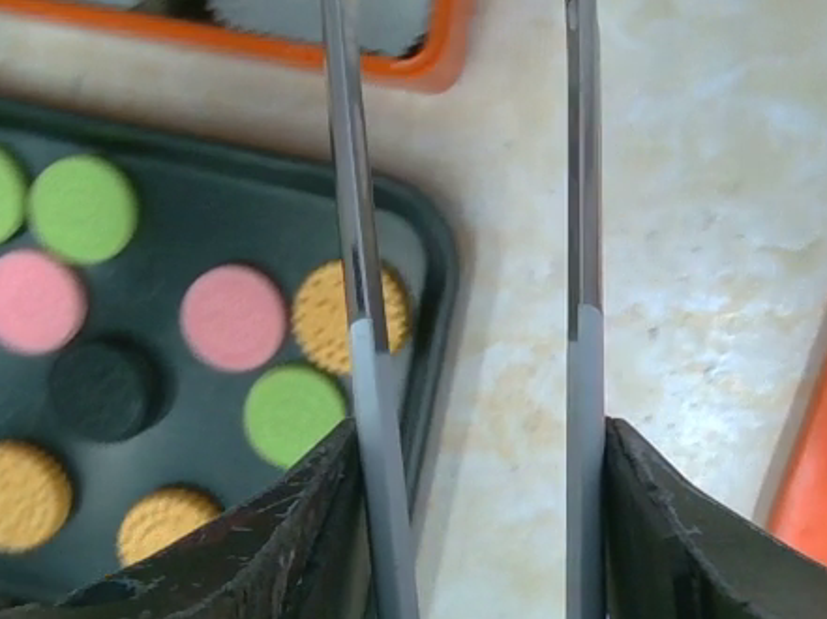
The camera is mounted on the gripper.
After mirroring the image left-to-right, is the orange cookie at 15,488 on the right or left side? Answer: Right.
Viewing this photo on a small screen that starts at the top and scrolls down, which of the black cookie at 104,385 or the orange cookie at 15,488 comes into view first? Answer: The black cookie.
